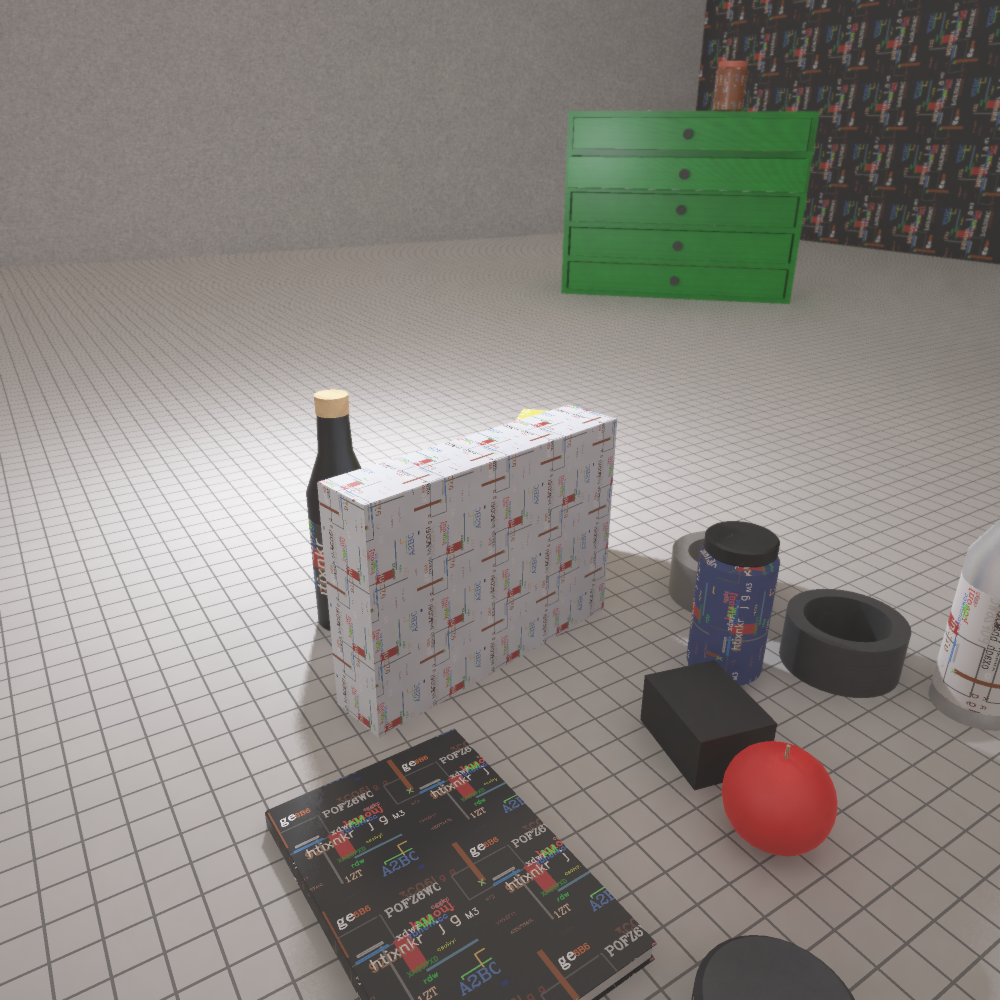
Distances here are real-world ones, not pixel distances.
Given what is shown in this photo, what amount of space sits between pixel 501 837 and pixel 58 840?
0.992 ft

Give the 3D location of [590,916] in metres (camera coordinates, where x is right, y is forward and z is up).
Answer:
(0.054, 0.482, -0.250)

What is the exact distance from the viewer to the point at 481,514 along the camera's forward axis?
64.8 centimetres

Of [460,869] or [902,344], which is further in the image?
[902,344]

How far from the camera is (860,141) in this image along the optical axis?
358.2cm

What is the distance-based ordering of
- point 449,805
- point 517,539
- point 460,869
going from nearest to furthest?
point 460,869
point 449,805
point 517,539

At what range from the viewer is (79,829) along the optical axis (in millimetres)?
557

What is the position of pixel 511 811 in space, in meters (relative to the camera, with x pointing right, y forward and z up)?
(0.008, 0.557, -0.216)

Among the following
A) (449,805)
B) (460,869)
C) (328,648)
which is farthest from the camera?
(328,648)

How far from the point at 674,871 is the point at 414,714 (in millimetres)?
239

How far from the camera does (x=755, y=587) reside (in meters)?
0.662

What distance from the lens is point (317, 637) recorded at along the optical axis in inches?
30.46

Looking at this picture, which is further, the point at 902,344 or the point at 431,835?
the point at 902,344

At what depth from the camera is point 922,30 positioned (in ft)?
10.708

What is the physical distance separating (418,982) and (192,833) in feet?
0.669

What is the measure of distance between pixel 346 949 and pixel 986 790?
1.550 ft

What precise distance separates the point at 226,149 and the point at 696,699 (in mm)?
3188

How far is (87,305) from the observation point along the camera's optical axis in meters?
2.270

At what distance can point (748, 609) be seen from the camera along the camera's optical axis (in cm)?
67.0

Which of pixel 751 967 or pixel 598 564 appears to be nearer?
pixel 751 967

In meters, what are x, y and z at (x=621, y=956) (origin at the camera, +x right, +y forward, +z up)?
(0.069, 0.459, -0.261)

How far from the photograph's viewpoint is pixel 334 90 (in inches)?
129.17

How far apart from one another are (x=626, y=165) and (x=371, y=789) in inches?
80.31
